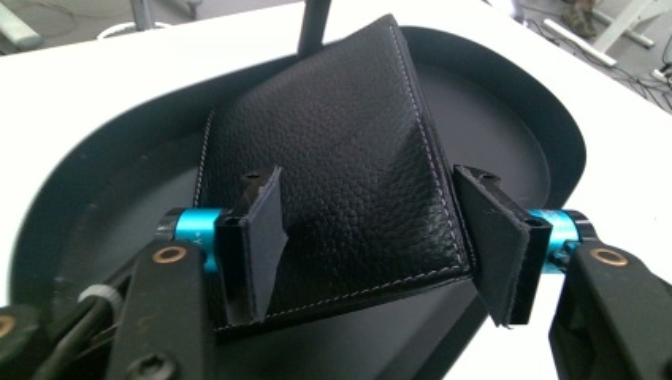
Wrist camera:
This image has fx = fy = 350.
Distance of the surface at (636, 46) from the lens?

Around 236.6 centimetres

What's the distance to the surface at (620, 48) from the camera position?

Around 228.5 centimetres

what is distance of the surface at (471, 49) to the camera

Around 25.6 centimetres

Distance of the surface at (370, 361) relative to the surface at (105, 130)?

Around 13.5 centimetres

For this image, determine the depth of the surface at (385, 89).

Around 13.4 centimetres

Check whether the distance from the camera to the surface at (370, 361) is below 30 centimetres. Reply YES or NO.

YES

